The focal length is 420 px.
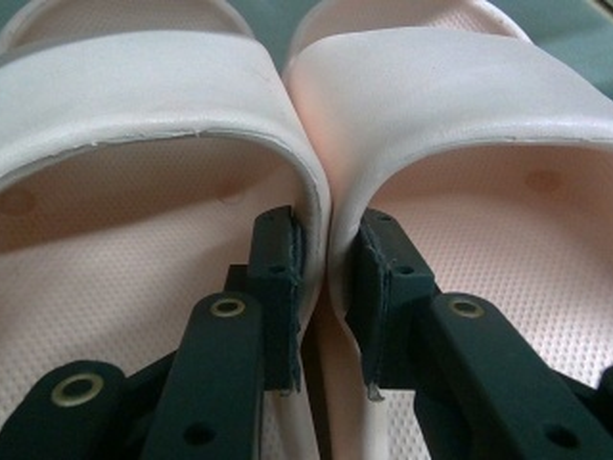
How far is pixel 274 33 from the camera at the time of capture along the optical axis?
23.4 cm

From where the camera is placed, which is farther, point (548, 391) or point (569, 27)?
point (569, 27)

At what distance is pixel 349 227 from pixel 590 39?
26.8 cm

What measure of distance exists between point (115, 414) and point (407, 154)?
0.245 ft

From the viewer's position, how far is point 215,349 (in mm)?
61

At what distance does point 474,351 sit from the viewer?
0.204 feet

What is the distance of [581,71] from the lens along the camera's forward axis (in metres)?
0.250

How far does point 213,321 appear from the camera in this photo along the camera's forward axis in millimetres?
68

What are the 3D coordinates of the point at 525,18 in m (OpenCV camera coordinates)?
(0.139, -0.135, 0.271)

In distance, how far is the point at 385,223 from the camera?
0.098 meters

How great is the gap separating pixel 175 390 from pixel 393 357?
43mm

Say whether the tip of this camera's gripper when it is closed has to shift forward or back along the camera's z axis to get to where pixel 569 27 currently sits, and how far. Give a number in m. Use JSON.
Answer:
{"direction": "forward", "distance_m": 0.158}

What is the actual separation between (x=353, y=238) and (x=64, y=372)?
0.207 feet

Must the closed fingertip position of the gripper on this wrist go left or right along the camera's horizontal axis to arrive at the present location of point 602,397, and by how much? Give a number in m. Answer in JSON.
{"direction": "right", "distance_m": 0.038}

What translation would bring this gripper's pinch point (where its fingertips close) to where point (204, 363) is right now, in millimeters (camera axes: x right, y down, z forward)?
(-18, 11, -55)

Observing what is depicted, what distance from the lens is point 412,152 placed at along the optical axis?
3.69 inches

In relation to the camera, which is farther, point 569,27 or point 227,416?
point 569,27

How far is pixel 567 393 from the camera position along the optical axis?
0.179 ft

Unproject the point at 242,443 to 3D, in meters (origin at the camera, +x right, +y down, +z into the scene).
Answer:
(-0.007, 0.024, 0.047)

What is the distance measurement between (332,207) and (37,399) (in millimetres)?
70

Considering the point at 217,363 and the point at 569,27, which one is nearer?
the point at 217,363

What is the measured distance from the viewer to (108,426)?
0.051 m

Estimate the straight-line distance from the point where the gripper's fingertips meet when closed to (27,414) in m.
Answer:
0.076

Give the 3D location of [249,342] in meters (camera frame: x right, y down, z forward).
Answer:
(-0.009, 0.017, 0.063)
